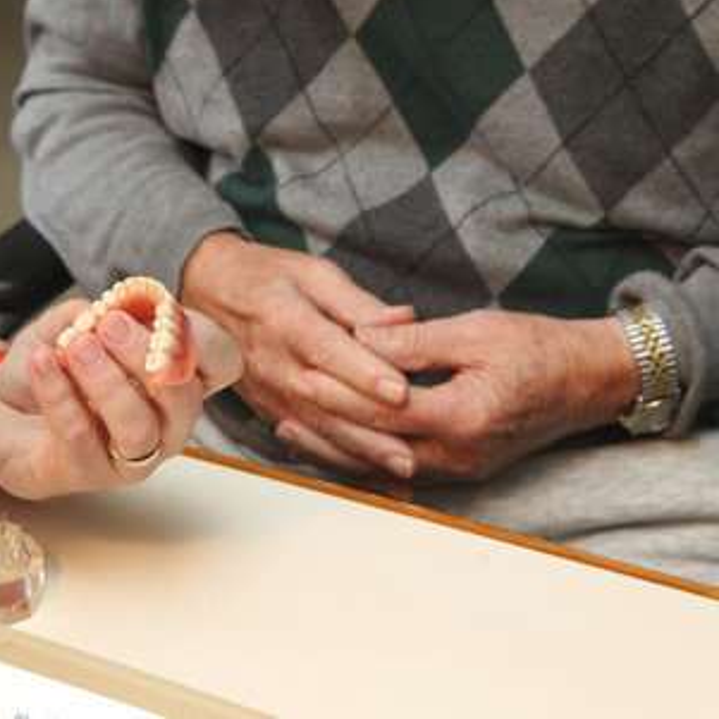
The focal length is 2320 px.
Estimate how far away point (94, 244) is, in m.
1.408
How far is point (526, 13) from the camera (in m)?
1.294
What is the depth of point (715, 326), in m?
1.246
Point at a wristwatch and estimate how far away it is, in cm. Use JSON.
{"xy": [650, 371], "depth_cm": 124.9}
